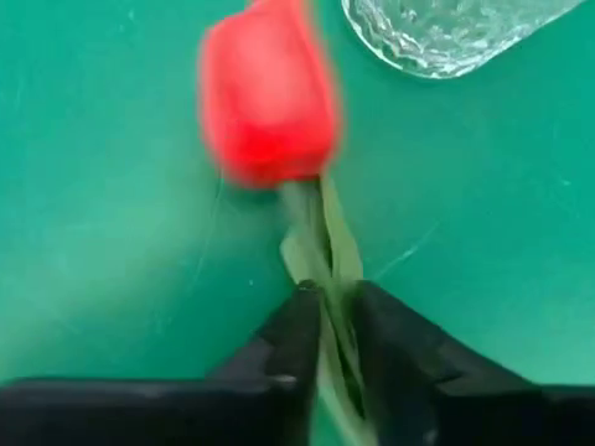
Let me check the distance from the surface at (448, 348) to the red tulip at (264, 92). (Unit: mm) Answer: 79
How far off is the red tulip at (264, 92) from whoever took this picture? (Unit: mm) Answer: 110
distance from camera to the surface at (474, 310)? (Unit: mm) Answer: 130
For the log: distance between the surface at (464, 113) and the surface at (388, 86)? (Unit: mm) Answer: 28
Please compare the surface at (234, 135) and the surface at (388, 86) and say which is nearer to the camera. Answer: surface at (234, 135)
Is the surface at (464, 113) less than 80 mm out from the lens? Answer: No.
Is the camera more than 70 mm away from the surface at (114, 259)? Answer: Yes.
